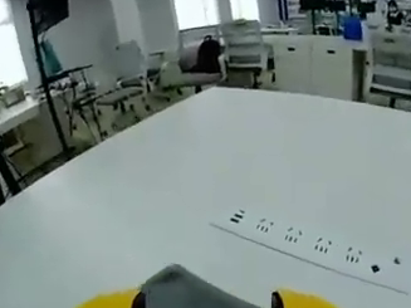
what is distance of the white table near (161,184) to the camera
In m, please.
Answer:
0.473 meters
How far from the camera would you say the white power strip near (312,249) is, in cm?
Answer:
29.1 centimeters
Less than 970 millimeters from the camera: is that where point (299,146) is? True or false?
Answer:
True
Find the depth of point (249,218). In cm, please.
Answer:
36.3 centimeters
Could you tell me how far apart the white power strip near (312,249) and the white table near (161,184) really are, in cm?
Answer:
28.4 centimeters
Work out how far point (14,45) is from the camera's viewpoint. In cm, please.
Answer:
333.2 centimeters
